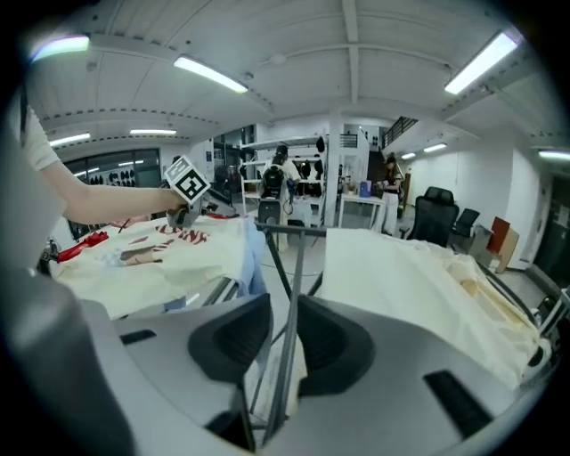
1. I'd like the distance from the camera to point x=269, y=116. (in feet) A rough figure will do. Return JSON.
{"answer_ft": 9}
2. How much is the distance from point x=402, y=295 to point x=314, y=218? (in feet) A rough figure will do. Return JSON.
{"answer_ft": 9}
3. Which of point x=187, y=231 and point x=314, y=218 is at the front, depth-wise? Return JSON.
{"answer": "point x=187, y=231"}
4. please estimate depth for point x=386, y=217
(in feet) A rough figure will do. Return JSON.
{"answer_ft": 8}
